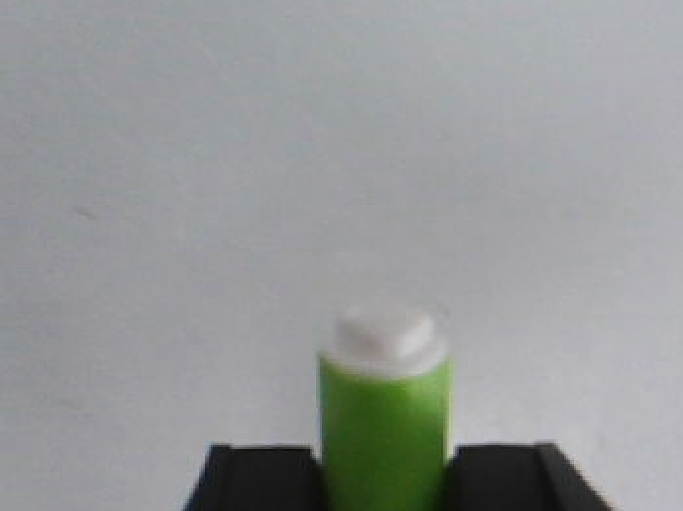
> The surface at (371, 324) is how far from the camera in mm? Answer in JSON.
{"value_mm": 173}
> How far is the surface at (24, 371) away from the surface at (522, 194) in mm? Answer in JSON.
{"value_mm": 102}
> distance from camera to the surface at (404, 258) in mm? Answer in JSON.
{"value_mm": 188}
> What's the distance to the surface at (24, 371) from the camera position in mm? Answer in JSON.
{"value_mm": 187}
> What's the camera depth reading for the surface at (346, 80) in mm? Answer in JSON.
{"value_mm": 185}
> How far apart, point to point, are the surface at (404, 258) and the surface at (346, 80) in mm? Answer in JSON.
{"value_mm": 36}
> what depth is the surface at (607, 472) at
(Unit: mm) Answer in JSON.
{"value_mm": 192}
